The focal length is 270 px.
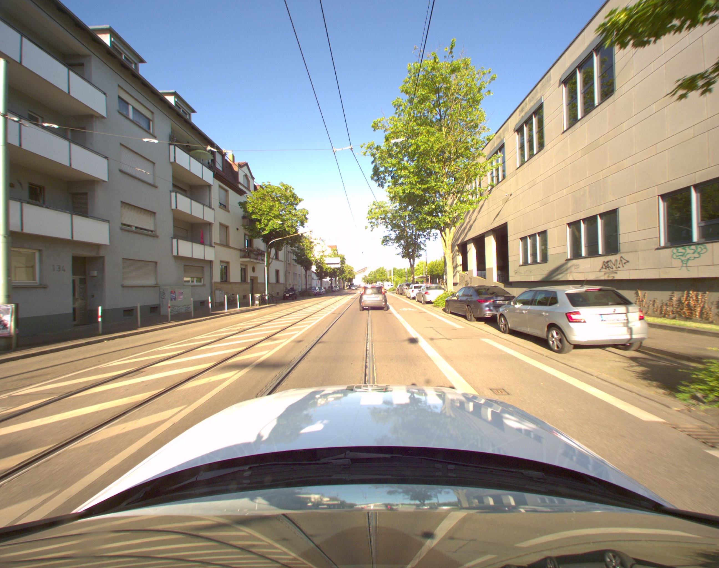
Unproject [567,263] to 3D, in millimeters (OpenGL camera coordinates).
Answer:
(9443, 855, -12532)

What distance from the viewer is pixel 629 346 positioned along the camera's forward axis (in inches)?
232

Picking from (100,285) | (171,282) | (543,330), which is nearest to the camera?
(543,330)

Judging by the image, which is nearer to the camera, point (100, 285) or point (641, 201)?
point (641, 201)

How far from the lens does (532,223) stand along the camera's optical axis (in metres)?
15.1

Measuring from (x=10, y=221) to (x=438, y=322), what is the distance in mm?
13690

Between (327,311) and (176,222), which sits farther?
(176,222)

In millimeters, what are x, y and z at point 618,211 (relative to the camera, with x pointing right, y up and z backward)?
(9320, 2584, -9875)

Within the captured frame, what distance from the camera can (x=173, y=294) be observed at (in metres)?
15.8

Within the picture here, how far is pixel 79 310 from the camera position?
12004mm

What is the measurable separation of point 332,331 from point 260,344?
2389 mm

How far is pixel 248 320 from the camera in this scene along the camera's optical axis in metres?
12.6

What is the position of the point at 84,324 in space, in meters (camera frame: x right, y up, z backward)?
(-12.58, -1.85, -12.06)

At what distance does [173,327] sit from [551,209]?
18703 millimetres

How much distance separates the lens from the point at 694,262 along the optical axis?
300 inches

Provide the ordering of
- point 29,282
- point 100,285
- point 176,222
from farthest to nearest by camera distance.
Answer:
point 176,222 > point 100,285 > point 29,282

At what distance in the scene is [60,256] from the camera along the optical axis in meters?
10.6

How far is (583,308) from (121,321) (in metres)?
18.1

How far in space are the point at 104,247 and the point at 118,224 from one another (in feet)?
4.66

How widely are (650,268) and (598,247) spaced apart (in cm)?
217

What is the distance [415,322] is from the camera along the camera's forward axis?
10.6m

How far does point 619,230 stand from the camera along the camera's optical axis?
985 centimetres

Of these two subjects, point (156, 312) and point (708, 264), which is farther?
point (156, 312)
